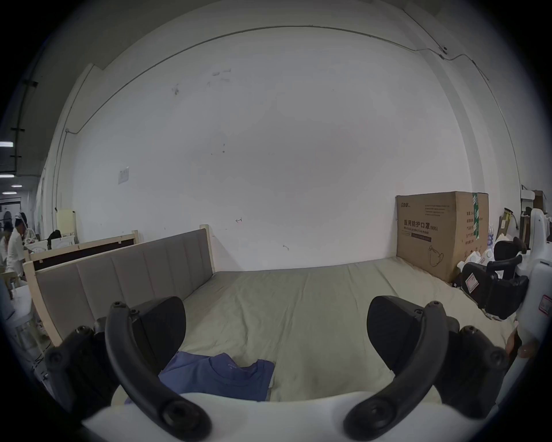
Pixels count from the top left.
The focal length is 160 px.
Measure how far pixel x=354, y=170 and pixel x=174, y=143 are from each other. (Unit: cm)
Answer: 153.9 cm
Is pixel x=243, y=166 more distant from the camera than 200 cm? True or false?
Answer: false
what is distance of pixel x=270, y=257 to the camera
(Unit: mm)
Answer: 1195 mm
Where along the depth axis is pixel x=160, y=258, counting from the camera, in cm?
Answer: 64.6 cm
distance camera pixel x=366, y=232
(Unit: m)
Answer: 1.130 m
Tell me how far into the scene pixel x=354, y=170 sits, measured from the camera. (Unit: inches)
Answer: 43.1 in
